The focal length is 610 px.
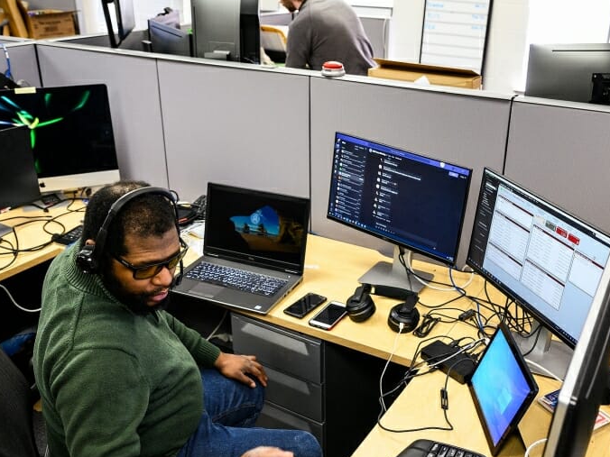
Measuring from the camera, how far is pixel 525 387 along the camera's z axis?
113 cm

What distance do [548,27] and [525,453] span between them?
14.4ft

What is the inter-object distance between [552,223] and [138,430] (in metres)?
1.02

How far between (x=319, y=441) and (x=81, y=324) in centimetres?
100

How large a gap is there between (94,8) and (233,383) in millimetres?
6757

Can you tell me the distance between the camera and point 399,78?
2.18 m

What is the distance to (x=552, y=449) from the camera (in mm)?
664

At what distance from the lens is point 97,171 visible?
2551mm

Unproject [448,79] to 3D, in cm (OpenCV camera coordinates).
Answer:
(49, -51, 206)

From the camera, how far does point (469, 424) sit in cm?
135

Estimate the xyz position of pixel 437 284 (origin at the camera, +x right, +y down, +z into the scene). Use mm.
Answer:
(428, 181, 1948)

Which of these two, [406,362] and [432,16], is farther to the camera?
[432,16]

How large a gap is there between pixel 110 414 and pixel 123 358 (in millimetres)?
104

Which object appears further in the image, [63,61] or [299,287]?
[63,61]

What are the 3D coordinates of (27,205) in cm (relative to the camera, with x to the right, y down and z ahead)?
(-107, -9, 244)

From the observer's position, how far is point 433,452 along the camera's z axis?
1232mm

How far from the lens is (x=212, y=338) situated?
246 centimetres

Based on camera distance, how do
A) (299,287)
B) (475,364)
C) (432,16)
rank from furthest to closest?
(432,16), (299,287), (475,364)

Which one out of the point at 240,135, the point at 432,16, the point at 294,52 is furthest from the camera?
the point at 432,16

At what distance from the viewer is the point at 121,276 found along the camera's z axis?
123cm

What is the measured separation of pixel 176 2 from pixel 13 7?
6.21ft

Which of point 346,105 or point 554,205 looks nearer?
point 554,205

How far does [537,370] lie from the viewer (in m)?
1.48
